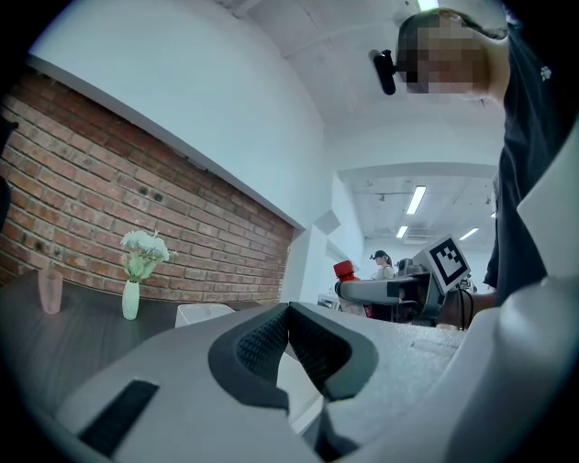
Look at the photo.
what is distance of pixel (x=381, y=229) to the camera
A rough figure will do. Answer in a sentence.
The depth is 4670 mm.

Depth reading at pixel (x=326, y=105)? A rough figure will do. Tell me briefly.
About 1504 mm.

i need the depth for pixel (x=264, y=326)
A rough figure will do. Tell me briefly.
Estimated at 77 mm.

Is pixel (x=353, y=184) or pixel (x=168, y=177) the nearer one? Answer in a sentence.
Pixel (x=168, y=177) is closest.

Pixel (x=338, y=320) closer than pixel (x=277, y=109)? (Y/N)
Y.

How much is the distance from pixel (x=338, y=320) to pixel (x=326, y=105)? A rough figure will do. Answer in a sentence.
It comes to 2348 mm.

